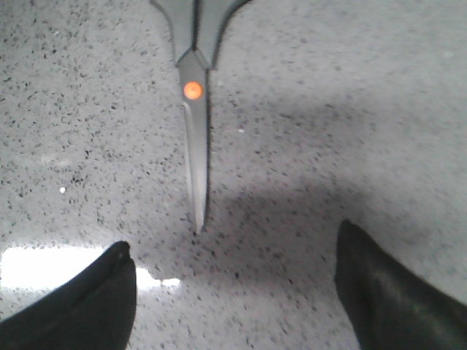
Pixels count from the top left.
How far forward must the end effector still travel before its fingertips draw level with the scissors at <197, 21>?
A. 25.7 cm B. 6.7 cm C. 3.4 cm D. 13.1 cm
D
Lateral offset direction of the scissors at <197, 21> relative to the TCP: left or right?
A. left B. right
A
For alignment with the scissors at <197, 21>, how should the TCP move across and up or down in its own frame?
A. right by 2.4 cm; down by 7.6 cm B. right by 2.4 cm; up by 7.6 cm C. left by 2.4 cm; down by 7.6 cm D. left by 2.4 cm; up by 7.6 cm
D
